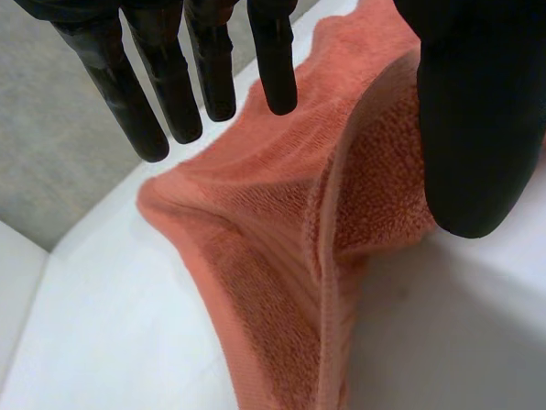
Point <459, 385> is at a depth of 120 mm.
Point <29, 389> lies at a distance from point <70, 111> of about 442 mm.
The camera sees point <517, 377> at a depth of 113 mm.
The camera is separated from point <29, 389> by 310 mm.
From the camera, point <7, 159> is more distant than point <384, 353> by 437 mm.
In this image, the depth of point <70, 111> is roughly 594 mm.
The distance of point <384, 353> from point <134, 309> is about 217 mm.
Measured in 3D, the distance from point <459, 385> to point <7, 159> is 689 mm.
